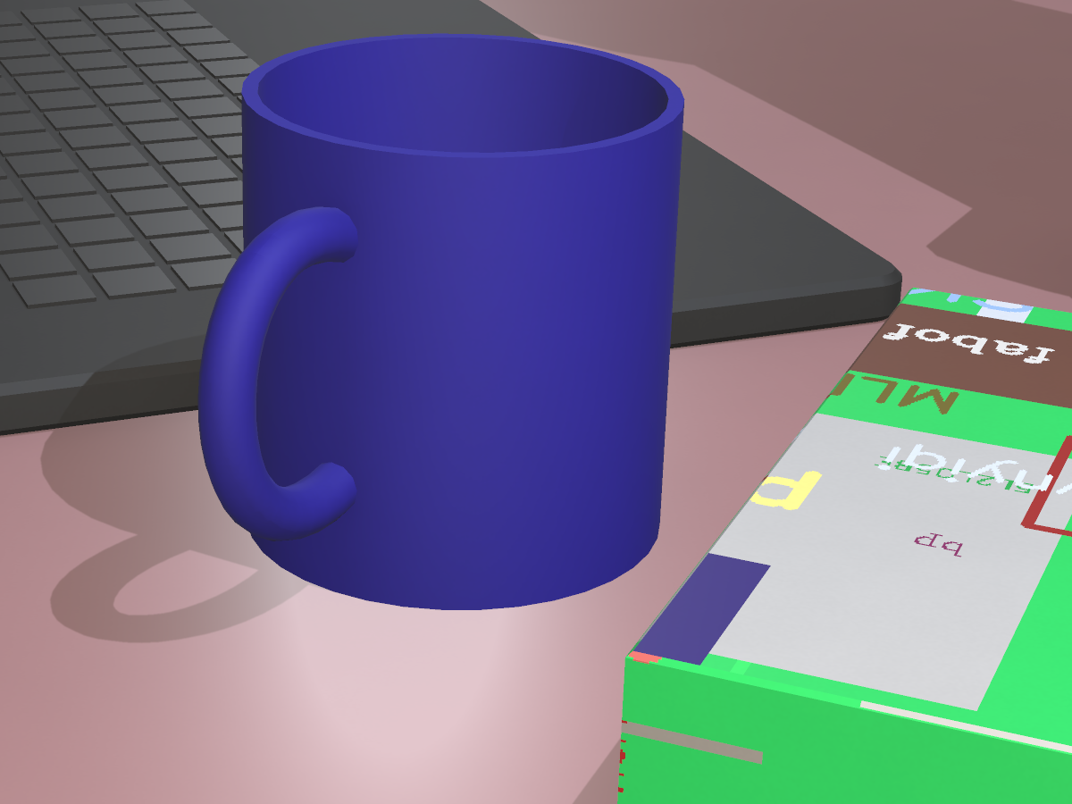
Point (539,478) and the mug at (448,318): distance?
1.5 inches

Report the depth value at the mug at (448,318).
18.0 inches

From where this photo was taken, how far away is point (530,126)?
20.6 inches

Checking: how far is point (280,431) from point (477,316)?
2.0 inches

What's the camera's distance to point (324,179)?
17.9 inches

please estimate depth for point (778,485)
15.4 inches

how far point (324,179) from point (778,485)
4.4 inches

